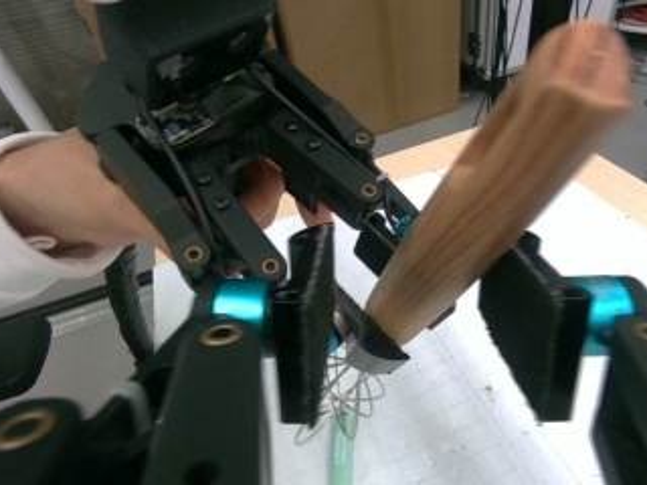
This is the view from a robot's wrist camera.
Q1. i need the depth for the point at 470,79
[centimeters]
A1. About 207.0 centimeters.

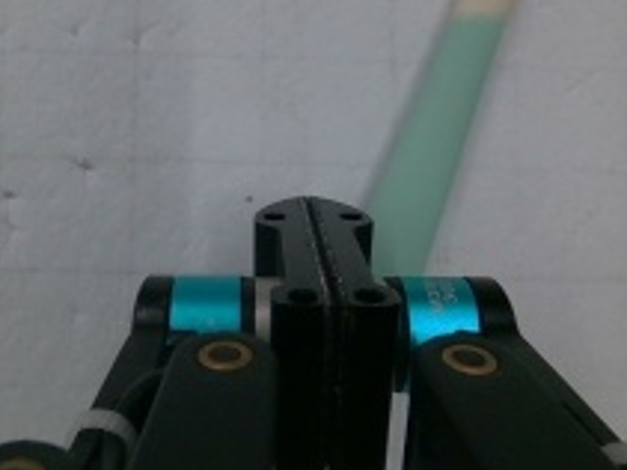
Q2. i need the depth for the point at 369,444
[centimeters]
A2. About 7.7 centimeters.

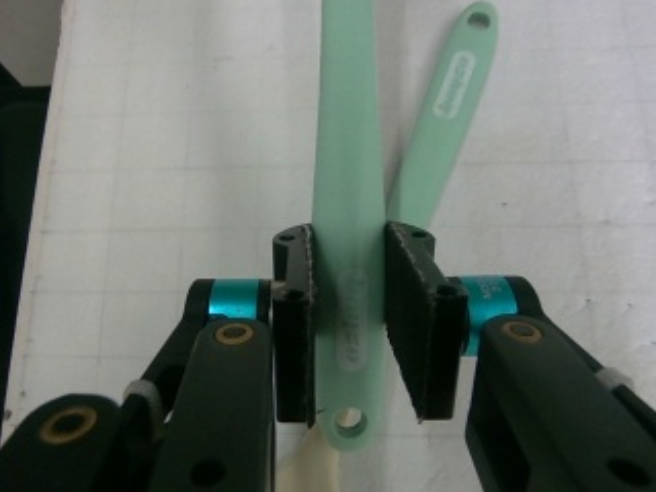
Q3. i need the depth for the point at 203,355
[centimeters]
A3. About 6.0 centimeters.

